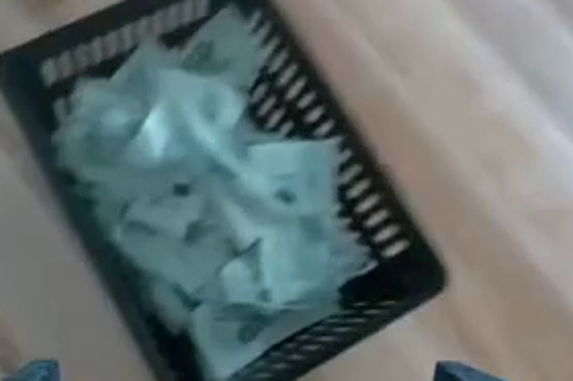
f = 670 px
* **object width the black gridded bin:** 113mm
